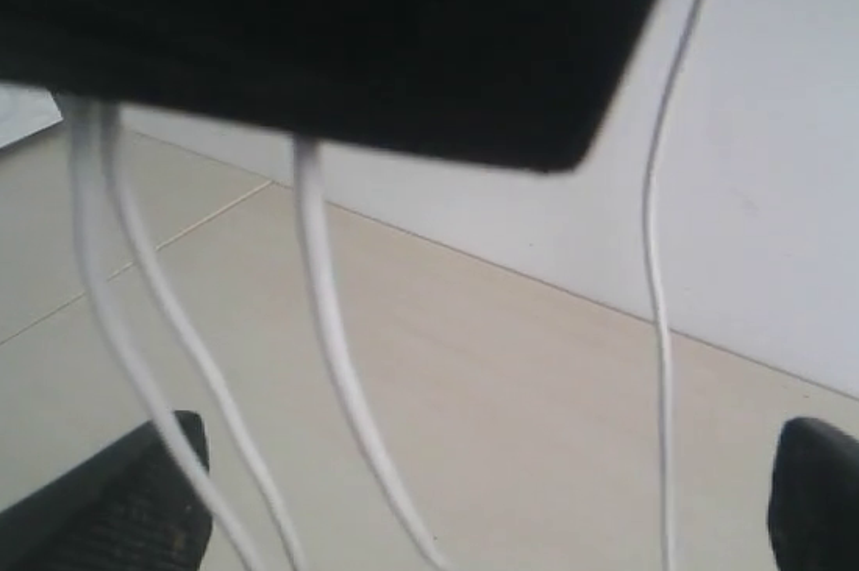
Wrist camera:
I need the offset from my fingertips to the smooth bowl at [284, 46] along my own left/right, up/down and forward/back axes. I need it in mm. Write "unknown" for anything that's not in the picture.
unknown
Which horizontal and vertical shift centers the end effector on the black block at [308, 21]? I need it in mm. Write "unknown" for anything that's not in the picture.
Left: 14 mm, up: 68 mm.
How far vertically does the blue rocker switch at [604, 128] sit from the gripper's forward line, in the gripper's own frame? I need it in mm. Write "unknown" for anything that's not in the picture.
unknown
